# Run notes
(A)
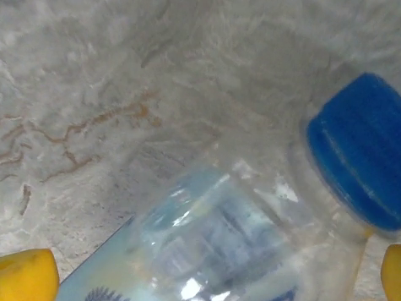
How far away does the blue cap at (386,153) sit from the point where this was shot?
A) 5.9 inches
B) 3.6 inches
B
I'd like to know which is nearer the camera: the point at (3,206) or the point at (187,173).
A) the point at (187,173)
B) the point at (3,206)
A
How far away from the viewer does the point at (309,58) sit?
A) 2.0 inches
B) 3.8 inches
B
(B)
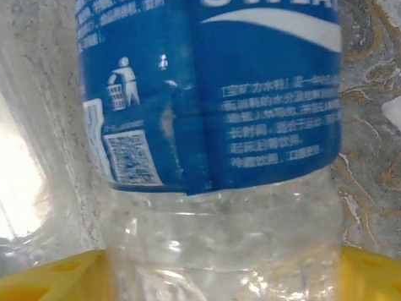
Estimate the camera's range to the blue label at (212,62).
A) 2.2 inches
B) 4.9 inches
A
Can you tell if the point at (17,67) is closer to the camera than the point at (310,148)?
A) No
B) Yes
A
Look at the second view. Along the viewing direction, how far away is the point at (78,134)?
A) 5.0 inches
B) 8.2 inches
A
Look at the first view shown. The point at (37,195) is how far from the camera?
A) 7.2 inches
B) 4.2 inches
A
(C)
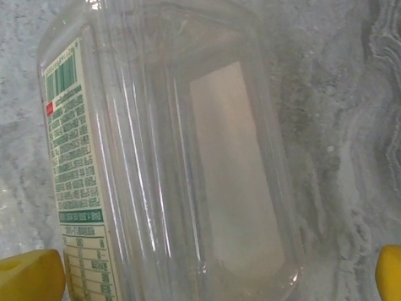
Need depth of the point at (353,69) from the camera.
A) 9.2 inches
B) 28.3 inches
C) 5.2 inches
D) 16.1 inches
C
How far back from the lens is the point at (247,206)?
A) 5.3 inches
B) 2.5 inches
A
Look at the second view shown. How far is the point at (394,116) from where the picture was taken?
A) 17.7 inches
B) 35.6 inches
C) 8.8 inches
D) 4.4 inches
D
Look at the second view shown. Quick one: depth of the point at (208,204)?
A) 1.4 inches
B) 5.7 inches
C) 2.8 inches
C
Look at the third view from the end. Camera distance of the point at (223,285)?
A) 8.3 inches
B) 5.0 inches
B
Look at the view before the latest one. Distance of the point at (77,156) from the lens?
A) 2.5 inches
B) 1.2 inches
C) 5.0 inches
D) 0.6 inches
C
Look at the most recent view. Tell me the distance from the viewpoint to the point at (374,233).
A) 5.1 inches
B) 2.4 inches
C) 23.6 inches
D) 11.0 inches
A
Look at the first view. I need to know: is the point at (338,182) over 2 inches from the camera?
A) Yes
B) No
A
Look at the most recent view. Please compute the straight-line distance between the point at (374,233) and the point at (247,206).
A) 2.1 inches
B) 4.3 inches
A
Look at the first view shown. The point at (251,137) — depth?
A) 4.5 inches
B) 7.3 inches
A
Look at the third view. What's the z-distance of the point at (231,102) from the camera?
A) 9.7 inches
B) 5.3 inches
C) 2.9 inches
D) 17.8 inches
B
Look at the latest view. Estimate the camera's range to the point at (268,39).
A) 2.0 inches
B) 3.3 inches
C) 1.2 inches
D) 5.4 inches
D
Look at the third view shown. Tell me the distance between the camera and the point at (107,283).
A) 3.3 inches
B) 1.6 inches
A
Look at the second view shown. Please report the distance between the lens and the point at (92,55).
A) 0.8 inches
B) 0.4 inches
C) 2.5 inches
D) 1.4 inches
C
